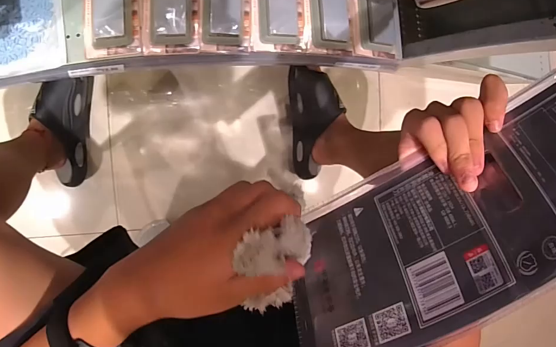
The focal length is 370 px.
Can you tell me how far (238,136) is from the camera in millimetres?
751

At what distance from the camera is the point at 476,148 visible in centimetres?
21.8

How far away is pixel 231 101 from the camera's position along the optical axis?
2.426 ft

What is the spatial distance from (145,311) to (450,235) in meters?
0.204

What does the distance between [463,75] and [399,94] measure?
0.576ft

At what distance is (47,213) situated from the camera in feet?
2.082

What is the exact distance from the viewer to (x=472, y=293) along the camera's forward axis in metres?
0.178

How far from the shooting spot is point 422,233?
21.9 cm

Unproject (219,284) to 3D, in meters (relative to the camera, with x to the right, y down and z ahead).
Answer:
(-0.037, 0.071, 0.225)

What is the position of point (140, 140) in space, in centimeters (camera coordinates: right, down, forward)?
(-27.4, -6.9, 69.7)

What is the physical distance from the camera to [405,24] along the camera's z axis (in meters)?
0.839

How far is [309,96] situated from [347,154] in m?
0.129

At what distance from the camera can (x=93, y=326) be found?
0.212 meters

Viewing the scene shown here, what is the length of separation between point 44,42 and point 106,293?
1.469 ft

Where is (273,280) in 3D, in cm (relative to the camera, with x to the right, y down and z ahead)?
(-0.2, 6.7, 22.6)

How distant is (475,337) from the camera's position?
0.300 m
